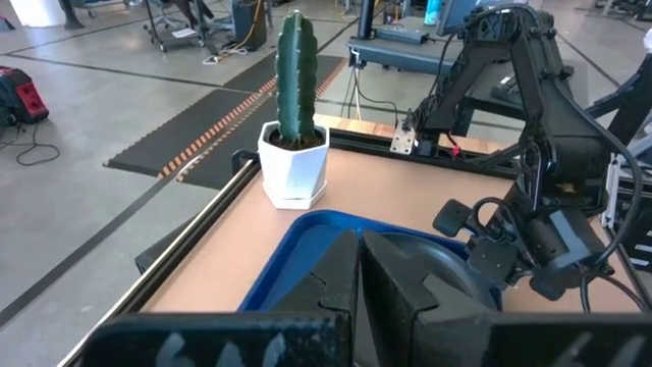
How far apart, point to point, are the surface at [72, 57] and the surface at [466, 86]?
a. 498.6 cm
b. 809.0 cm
a.
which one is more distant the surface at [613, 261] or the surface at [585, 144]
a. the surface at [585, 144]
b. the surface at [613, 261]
b.
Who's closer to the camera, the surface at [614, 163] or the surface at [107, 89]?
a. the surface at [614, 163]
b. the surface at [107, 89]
a.
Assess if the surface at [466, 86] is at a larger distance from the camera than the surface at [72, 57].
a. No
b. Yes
a.
